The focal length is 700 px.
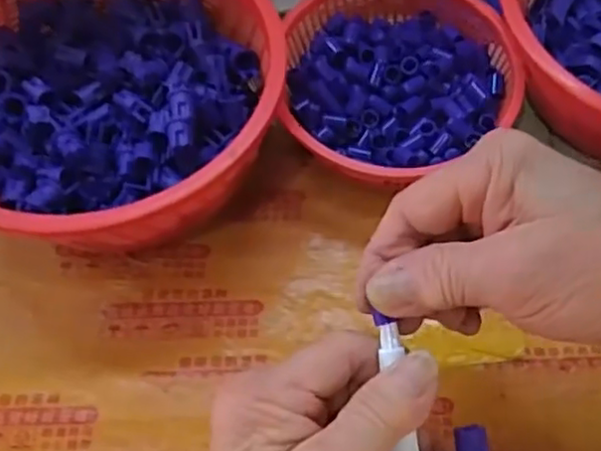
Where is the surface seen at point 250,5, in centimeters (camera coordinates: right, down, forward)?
(-2.5, -11.4, 37.1)

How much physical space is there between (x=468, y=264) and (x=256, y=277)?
0.167 metres

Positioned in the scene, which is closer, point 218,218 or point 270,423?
point 270,423

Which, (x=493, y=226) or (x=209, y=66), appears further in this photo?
(x=209, y=66)

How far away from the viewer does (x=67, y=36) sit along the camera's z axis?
1.334 ft

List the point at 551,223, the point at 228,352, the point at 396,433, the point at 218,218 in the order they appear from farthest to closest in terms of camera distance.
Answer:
the point at 218,218, the point at 228,352, the point at 396,433, the point at 551,223

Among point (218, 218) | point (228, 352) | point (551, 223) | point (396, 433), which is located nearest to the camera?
point (551, 223)

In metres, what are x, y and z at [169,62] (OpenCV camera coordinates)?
(-0.069, -0.088, 0.390)

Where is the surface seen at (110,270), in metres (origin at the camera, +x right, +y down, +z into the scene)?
(-0.100, 0.024, 0.387)

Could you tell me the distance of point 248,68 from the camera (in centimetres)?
38.3

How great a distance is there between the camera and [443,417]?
332 mm

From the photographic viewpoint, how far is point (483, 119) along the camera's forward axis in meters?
0.374

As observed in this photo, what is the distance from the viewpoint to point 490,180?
0.237m

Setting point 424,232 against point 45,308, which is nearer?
point 424,232

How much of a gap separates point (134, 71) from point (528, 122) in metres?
0.229

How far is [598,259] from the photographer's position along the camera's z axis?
208 mm

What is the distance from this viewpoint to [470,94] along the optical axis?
0.382 m

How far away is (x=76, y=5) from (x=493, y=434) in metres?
0.321

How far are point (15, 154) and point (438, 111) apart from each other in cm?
21.9

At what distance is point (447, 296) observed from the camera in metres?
0.239

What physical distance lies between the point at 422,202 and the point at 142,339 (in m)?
0.182

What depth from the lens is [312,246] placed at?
15.00 inches

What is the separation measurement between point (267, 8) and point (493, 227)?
7.29 inches
